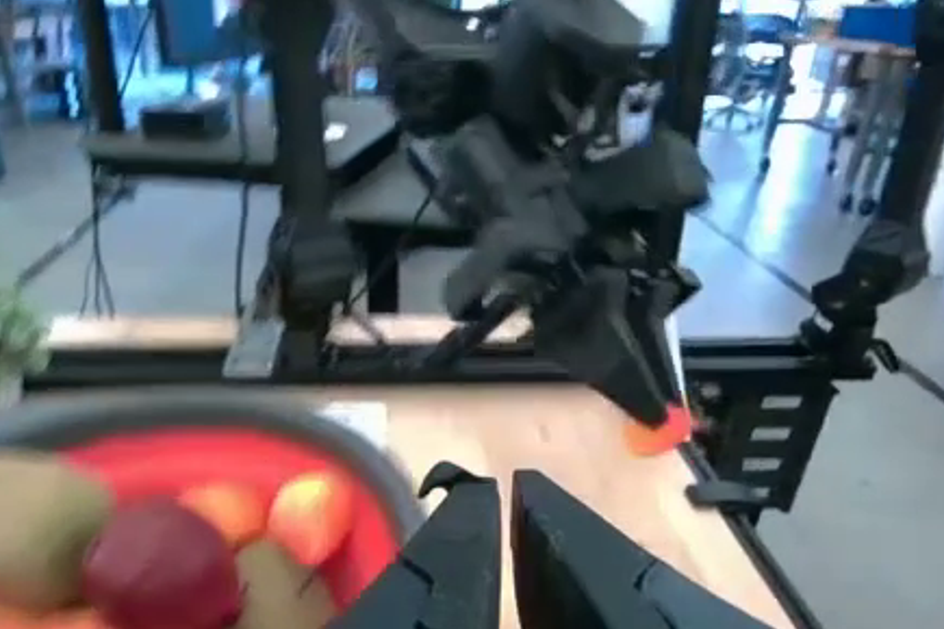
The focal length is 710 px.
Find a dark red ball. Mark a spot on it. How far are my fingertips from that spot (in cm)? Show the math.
Where the fingertips would meet: pixel (500, 495), depth: about 11.0 cm
Dark red ball: pixel (161, 571), depth: about 21.1 cm
Forward = object depth - fingertip depth = 21.1 - 11.0 = 10.1 cm
Right of the fingertips: about -9.3 cm
Down from the fingertips: about 4.1 cm
Distance = sqrt(forward^2 + right^2 + down^2) = sqrt(10.1^2 + (-9.3)^2 + 4.1^2) = 14.3 cm
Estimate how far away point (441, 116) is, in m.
0.413
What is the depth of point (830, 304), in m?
0.793
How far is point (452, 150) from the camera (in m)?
0.415
